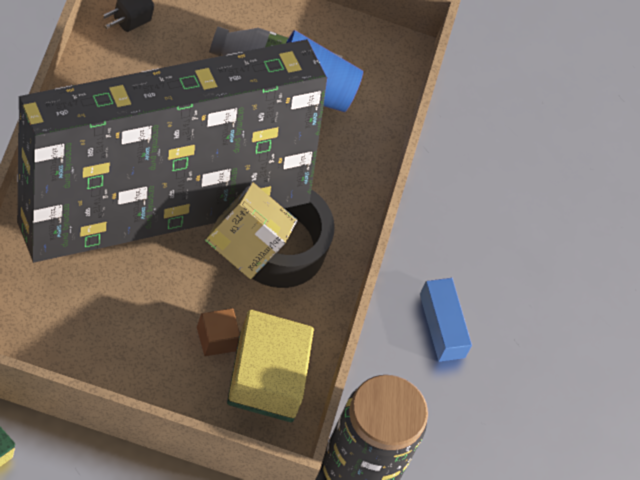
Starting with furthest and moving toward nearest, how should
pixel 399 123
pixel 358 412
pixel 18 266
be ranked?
pixel 399 123
pixel 18 266
pixel 358 412

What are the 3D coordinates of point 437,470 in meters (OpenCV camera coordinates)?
(0.120, 0.235, 2.572)

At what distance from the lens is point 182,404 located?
2550 millimetres

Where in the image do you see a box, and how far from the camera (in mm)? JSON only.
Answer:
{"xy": [166, 147], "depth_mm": 2477}

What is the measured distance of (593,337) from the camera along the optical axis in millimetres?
2684

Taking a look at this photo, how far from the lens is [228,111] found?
2470 mm

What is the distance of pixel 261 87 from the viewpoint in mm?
2467

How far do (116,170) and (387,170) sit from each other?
374 mm

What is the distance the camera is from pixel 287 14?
2.806 metres

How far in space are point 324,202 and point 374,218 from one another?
0.081 m

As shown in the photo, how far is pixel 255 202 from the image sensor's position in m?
2.537

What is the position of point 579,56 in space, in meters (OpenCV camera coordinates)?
(0.294, -0.208, 2.859)

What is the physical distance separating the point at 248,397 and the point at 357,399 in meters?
0.113

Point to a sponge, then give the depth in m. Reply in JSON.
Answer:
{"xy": [270, 366], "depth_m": 2.491}

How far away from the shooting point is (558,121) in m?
2.810

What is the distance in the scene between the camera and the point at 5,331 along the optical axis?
2551 millimetres

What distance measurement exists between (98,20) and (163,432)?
0.513m

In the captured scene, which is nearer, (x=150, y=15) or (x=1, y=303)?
(x=1, y=303)

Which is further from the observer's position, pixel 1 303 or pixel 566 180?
pixel 566 180
